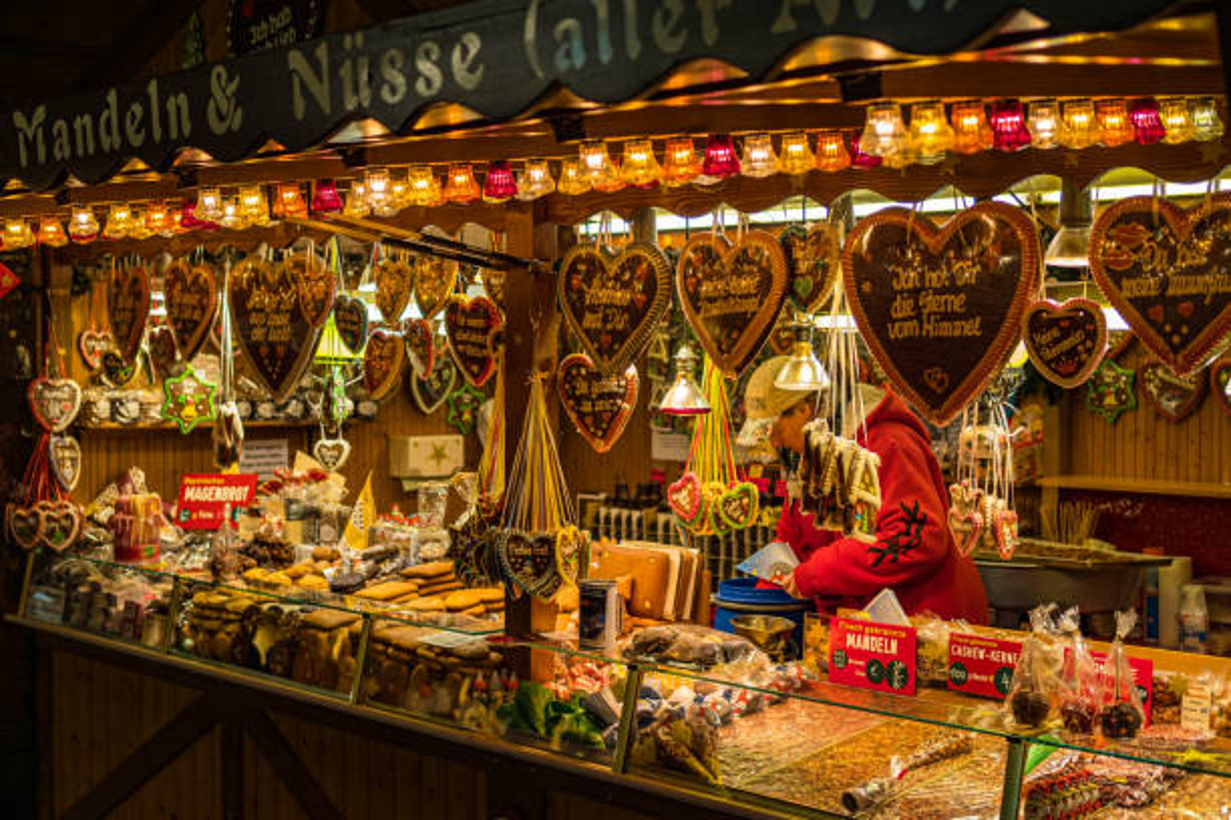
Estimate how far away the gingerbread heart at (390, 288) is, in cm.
453.1
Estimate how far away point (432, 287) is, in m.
4.457
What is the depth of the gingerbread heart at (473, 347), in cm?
427.3
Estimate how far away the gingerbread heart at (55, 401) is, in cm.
573.4
